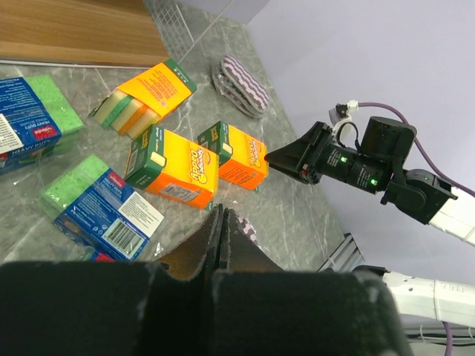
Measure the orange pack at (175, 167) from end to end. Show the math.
Real size ~ 13.8 cm
Edges: (130, 150), (218, 183)
Size in the image = sqrt((218 - 130)**2 + (183 - 150)**2) = 94 px
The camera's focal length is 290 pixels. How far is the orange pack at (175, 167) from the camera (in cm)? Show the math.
Distance = focal length * real size / size in the image = 290 * 13.8 / 94 = 42.6 cm
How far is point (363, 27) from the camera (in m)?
0.71
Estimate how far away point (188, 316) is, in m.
0.05
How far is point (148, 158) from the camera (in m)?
0.38
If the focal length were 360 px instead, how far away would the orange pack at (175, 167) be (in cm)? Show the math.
Distance = focal length * real size / size in the image = 360 * 13.8 / 94 = 52.9 cm
